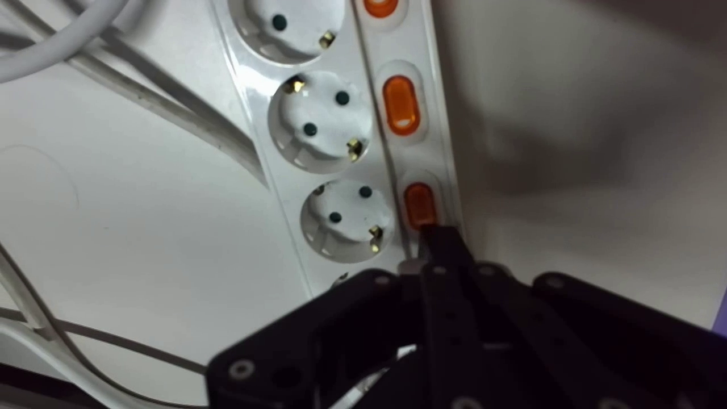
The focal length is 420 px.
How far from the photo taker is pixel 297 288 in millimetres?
239

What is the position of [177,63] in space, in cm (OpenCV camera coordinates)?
(-8.4, -6.4, 18.7)

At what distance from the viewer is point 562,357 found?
0.084 metres

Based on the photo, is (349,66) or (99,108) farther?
(99,108)

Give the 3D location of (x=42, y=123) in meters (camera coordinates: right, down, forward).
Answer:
(-0.156, -0.040, 0.202)

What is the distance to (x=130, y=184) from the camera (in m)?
0.214

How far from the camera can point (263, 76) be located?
15.1 cm

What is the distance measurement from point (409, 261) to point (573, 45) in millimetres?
115

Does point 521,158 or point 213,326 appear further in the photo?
point 213,326

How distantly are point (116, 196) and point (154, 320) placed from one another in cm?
8.4

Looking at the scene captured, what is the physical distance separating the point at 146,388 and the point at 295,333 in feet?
0.810

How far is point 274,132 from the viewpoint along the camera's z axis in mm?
161

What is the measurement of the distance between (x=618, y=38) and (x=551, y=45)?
0.027 m

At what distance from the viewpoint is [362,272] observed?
0.407ft

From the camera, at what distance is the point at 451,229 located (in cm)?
16.1

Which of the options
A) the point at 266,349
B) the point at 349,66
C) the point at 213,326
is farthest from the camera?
the point at 213,326

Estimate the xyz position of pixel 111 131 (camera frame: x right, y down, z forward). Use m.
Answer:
(-0.123, -0.036, 0.202)

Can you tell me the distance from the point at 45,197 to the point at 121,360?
0.387ft

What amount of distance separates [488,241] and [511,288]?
0.104 metres

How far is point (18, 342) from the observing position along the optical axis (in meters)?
0.264

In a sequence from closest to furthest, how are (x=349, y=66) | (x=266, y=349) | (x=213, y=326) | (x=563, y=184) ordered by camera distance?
(x=266, y=349) < (x=349, y=66) < (x=563, y=184) < (x=213, y=326)

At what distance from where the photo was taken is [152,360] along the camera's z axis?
0.271 metres

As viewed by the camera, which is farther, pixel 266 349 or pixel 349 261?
pixel 349 261
